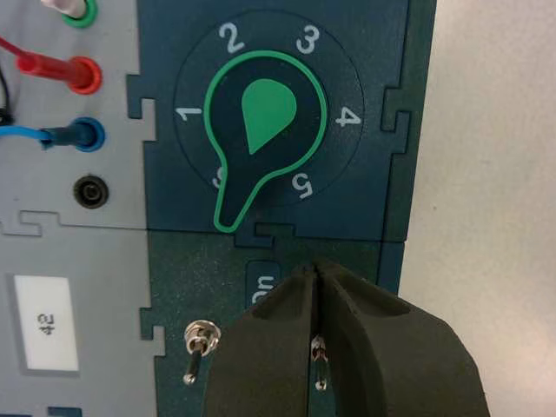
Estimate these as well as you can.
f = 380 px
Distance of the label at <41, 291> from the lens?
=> Approx. 16.7cm
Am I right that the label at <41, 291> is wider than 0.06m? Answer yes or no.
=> No
